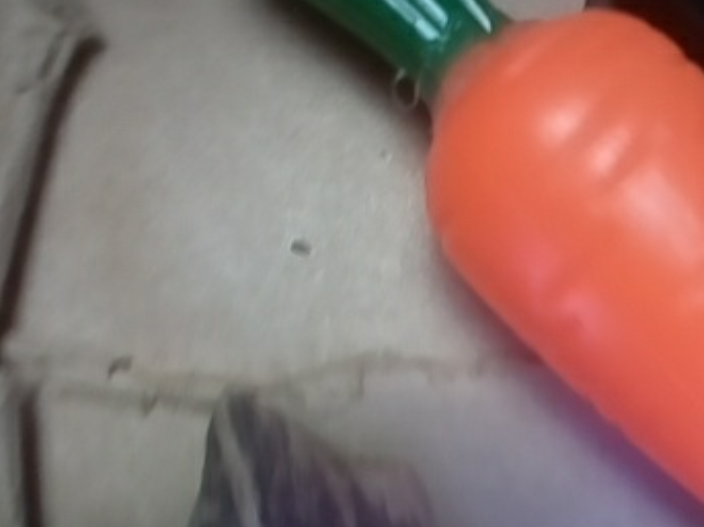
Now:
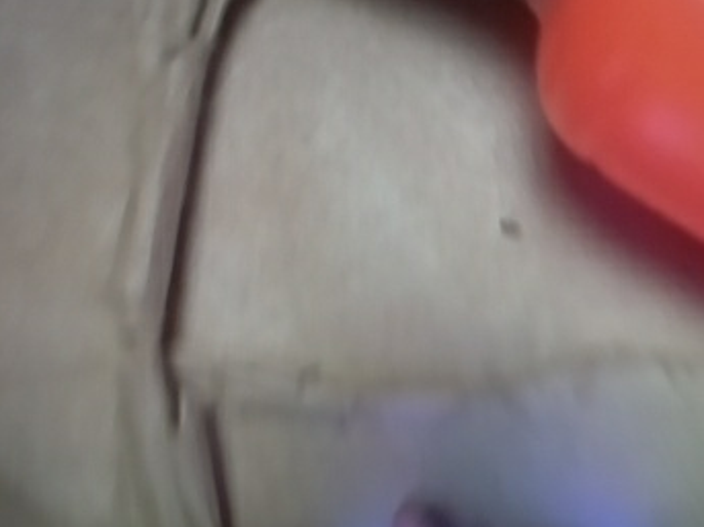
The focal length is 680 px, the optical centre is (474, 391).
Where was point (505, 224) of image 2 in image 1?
[296, 245]
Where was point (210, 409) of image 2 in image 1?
[30, 390]
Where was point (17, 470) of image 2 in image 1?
out of view
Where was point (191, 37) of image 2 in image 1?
[40, 78]
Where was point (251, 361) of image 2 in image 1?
[73, 350]
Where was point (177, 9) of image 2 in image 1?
[37, 56]
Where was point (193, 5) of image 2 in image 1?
[45, 52]
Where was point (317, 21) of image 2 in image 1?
[150, 71]
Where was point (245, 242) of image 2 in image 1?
[76, 249]
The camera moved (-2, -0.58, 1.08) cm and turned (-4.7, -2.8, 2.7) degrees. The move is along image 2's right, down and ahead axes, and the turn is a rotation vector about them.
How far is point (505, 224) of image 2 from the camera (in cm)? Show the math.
Match in image 1: (296, 245)
Lens distortion: small
Without the rotation = (296, 245) rotated by (4.7, 2.8, -2.7) degrees = (320, 196)
Disparity in x = 320 - 505 = -185 px
Pixels from centre = 320 - 474 = -154 px
Depth = (focal length * move right - pixels from centre * move ahead) / disparity = (680 * (-2) - (-154) * 1.08) / (-185) = (-1360 - (-166.32)) / (-185) = -1193.68 / (-185) = 6.5 cm
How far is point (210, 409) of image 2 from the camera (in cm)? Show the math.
Match in image 1: (30, 390)
Lens distortion: too large to triangulate
Depth: about 6.5 cm
